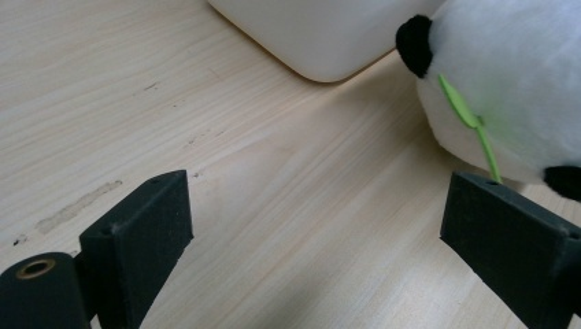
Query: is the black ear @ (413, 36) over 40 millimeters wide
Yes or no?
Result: no
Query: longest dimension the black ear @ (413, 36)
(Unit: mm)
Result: about 31 millimeters
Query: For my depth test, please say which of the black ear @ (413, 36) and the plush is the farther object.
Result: the black ear
